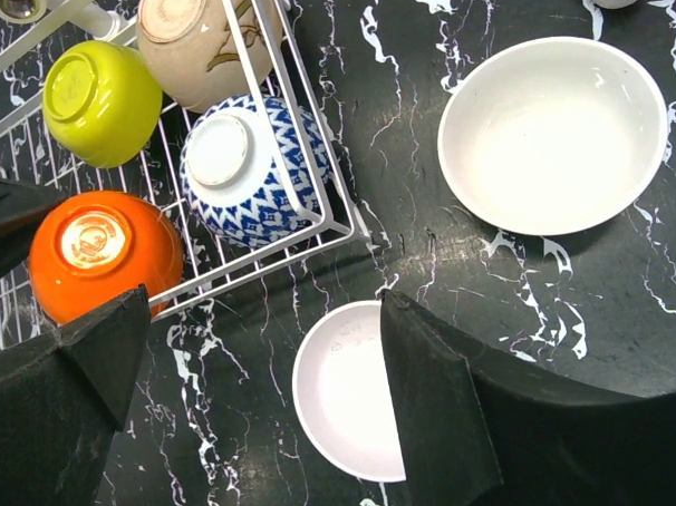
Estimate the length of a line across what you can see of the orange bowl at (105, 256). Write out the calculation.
Physical size ≈ 10.5 cm
Opposite edges: (30, 271), (175, 228)
Size in the image = √((175 - 30)² + (271 - 228)²) = 151 px
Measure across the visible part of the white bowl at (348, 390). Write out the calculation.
Physical size ≈ 10.4 cm
Opposite edges: (330, 312), (354, 476)
Size in the image = √((354 - 330)² + (476 - 312)²) = 166 px
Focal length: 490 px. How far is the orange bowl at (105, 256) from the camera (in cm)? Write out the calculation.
Distance from the camera = focal length · physical size / size in the image = 490 · 10.5 / 151 = 34.1 cm
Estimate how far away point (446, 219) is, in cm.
34.8
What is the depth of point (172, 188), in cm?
45.9
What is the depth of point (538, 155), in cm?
31.7
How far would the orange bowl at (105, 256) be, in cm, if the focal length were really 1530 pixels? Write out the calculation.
Distance from the camera = focal length · physical size / size in the image = 1530 · 10.5 / 151 = 106.4 cm
